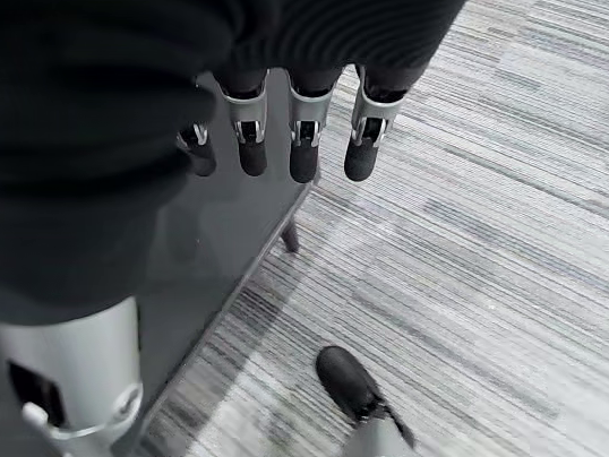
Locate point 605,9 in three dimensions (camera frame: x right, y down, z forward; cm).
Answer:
(60.1, -43.8, 79.3)

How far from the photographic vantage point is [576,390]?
1.740 ft

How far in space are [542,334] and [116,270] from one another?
2.152 feet

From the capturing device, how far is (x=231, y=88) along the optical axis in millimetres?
118

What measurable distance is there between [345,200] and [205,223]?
1.468 ft

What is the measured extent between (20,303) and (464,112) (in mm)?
804

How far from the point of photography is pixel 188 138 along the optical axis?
0.463ft

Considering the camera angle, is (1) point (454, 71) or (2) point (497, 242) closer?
(2) point (497, 242)

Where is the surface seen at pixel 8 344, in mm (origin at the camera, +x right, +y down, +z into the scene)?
(-55, 22, 62)

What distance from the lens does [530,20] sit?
805mm

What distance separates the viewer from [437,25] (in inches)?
2.73

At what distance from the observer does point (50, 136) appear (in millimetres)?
47

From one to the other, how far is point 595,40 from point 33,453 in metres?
1.056

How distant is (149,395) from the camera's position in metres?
0.334

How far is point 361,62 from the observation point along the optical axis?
77 millimetres

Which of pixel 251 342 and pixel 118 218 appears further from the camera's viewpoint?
pixel 251 342

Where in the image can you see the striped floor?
[521,195]

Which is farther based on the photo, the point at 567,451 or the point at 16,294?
the point at 567,451
